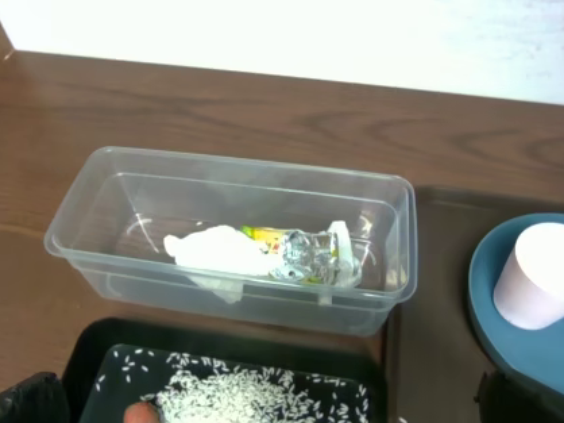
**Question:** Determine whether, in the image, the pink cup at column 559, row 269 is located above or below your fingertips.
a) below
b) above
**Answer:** b

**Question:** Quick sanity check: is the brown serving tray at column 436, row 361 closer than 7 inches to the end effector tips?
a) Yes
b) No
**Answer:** b

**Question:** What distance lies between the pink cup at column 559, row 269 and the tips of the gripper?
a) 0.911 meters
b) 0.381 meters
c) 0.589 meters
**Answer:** b

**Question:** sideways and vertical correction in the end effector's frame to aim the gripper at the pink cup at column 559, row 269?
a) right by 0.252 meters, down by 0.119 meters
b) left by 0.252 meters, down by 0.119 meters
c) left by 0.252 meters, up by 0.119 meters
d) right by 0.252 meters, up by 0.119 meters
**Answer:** a

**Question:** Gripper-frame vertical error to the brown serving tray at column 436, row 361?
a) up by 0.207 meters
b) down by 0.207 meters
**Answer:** b

